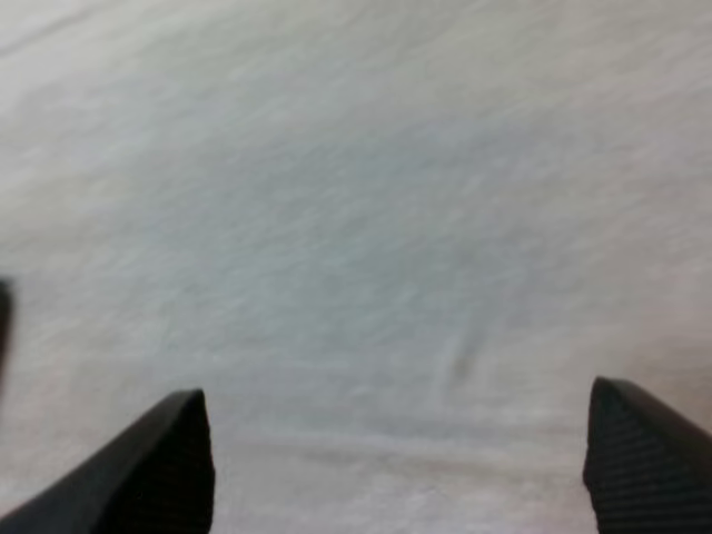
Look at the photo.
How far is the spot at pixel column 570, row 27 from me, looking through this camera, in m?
around 0.350 metres

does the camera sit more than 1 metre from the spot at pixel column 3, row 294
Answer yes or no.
no

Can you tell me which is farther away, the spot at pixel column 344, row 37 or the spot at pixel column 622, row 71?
the spot at pixel column 344, row 37

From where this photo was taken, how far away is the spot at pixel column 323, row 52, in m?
around 0.444 metres

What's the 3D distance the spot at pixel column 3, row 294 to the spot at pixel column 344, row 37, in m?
around 0.344 metres

